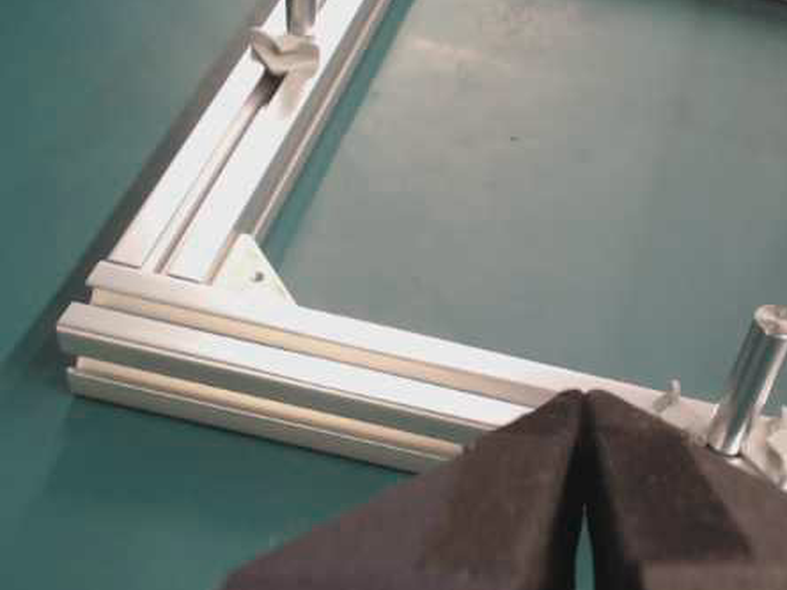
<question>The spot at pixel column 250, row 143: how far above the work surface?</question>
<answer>Approximately 0.023 metres.</answer>
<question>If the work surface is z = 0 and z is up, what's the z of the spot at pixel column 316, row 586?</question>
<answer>Approximately 0.222 metres.</answer>
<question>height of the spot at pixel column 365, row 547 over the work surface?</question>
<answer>Approximately 0.217 metres.</answer>
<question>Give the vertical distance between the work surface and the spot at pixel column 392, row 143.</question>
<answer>Approximately 0.000 metres.</answer>
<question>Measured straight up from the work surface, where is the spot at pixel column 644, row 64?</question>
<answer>Approximately 0.000 metres.</answer>
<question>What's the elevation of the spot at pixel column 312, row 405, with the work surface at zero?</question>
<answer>Approximately 0.018 metres.</answer>
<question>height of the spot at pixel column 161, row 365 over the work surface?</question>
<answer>Approximately 0.022 metres.</answer>
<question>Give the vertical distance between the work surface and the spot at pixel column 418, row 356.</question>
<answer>Approximately 0.026 metres.</answer>
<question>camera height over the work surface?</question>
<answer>Approximately 0.281 metres.</answer>
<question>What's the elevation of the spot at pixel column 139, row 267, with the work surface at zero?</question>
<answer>Approximately 0.025 metres.</answer>
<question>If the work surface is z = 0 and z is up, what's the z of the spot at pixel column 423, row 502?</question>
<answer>Approximately 0.211 metres.</answer>
